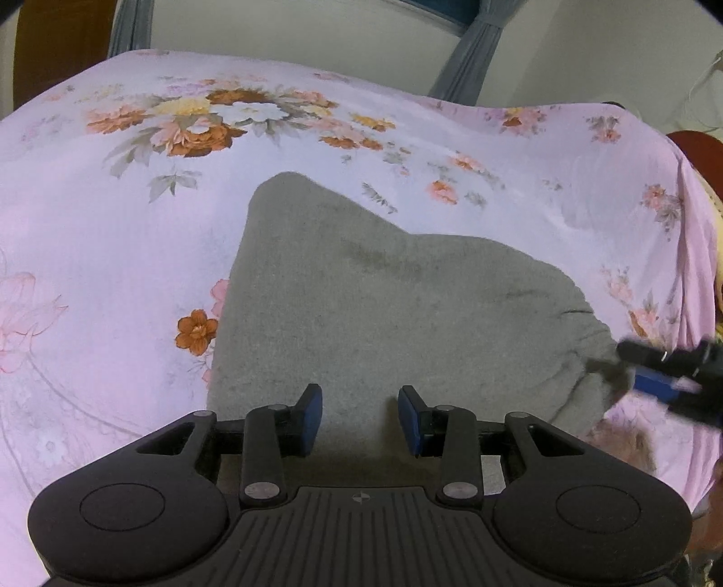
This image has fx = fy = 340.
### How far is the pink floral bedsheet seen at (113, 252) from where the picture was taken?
0.214 meters

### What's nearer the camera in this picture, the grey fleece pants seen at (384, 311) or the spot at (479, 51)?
the grey fleece pants seen at (384, 311)

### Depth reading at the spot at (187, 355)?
0.185 meters

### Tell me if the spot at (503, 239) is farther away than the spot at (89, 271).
yep

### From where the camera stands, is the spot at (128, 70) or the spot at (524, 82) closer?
the spot at (128, 70)

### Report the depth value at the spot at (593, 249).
0.575 meters

